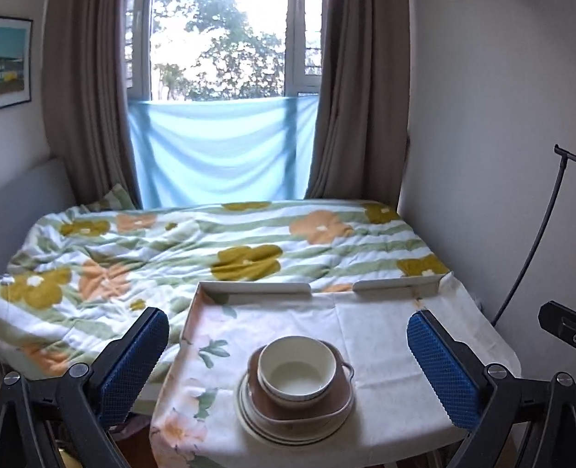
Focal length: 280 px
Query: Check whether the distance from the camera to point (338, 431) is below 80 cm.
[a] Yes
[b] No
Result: a
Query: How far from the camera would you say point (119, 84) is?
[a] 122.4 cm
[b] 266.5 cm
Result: a
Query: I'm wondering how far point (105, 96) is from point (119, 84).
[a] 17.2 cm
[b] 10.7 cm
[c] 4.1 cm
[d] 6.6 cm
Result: b
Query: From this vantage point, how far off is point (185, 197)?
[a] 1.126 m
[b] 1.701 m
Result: b
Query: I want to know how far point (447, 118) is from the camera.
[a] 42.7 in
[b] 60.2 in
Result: a
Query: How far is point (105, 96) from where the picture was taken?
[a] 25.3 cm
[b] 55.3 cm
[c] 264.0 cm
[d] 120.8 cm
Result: d
